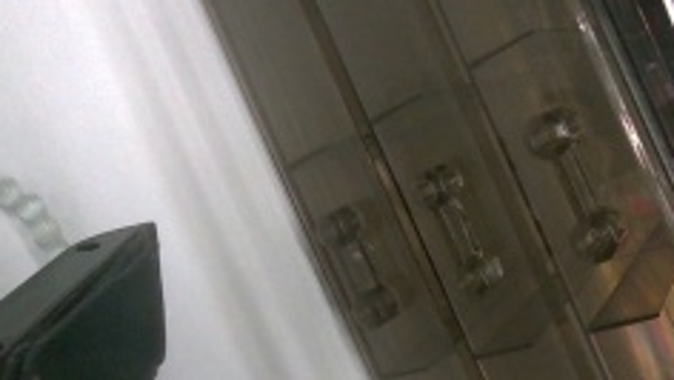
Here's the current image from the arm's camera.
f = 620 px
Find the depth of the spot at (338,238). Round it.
About 0.19 m from the camera.

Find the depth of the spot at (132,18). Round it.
About 0.18 m from the camera.

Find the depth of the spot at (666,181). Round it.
About 0.13 m from the camera.

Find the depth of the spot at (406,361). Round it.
About 0.18 m from the camera.

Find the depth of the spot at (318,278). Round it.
About 0.19 m from the camera.

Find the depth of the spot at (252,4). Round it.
About 0.19 m from the camera.

